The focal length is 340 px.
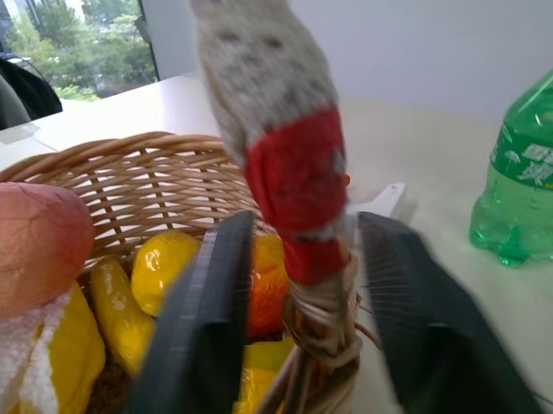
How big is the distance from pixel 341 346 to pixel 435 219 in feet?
0.772

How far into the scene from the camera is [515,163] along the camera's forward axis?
0.732 feet

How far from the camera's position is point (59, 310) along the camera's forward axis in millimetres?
156

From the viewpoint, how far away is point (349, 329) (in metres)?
0.093

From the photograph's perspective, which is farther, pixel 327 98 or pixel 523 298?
pixel 523 298

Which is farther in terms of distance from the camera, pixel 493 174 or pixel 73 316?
pixel 493 174

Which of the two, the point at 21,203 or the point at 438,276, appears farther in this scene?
the point at 21,203

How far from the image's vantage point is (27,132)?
56.5 cm

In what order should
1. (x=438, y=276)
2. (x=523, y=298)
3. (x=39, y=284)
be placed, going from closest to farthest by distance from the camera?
(x=438, y=276), (x=39, y=284), (x=523, y=298)

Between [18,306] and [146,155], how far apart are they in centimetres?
11.8

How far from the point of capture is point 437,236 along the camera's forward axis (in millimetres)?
275

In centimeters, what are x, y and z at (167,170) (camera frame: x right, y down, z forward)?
(-7.4, -2.5, 23.9)

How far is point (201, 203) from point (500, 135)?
216mm

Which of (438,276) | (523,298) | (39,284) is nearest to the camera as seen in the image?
(438,276)

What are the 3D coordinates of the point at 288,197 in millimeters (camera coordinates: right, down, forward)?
(3, -2, 77)

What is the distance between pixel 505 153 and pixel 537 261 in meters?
0.085

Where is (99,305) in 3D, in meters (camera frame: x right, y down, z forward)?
(-0.095, 0.055, 0.186)

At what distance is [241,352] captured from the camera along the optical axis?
0.225 ft

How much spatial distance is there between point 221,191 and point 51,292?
0.404 feet

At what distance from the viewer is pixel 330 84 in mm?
74

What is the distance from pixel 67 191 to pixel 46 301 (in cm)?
5.4

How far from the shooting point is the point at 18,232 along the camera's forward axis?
14.3cm

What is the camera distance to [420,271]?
0.069m
